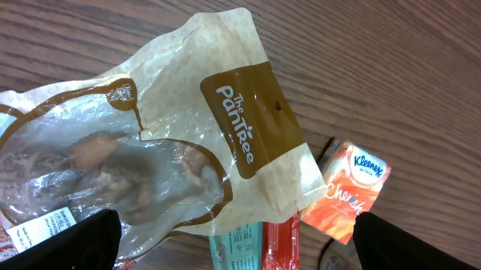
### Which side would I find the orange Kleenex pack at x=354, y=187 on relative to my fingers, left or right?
right

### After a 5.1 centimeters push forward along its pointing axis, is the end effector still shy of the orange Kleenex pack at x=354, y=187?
yes

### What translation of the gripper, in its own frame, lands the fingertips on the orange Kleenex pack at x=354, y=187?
9.2 centimeters right, then 4.8 centimeters down, then 8.8 centimeters forward

